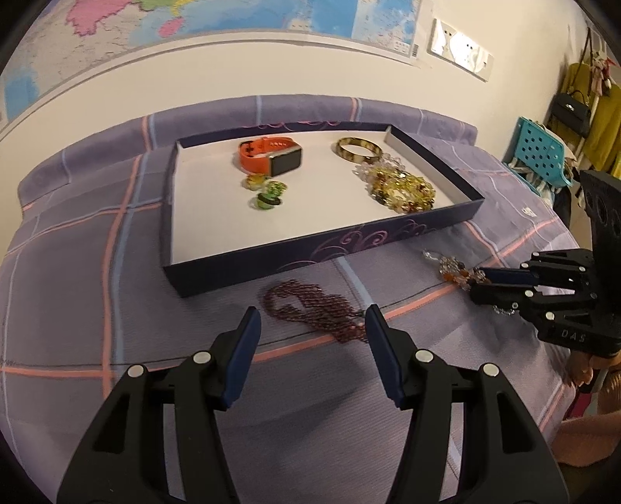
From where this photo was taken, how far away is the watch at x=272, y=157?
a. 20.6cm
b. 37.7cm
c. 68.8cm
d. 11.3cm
a
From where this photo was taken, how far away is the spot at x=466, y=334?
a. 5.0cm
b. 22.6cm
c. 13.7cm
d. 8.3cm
c
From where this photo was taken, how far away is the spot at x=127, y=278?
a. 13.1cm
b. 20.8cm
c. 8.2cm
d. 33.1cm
a
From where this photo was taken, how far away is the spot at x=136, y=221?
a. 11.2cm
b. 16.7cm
b
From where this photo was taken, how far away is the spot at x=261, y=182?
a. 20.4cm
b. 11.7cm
a
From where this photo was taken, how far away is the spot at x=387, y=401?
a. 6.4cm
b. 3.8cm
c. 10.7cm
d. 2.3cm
c
